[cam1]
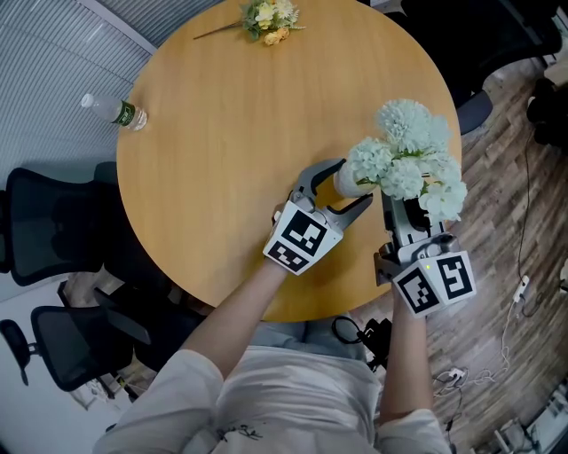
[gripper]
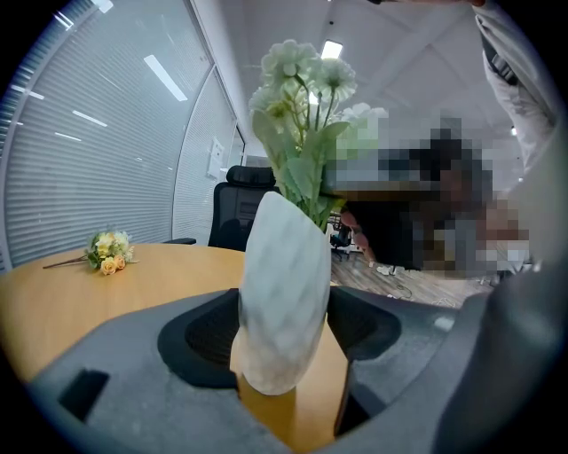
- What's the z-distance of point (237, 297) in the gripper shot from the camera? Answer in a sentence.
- Point (237, 297) in the gripper shot lies at roughly 76 millimeters from the camera.
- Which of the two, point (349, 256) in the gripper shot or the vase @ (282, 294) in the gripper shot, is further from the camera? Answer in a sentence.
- Of point (349, 256) in the gripper shot and the vase @ (282, 294) in the gripper shot, the camera is farther from point (349, 256) in the gripper shot.
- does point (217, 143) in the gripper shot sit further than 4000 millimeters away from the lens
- Nope
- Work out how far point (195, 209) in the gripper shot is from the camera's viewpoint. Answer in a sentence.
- The depth of point (195, 209) in the gripper shot is 1325 millimeters.
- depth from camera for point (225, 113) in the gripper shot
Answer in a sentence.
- The estimated depth of point (225, 113) in the gripper shot from the camera is 1441 millimeters.
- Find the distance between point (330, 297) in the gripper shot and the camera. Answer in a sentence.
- Seen from the camera, point (330, 297) in the gripper shot lies at a depth of 82 millimeters.
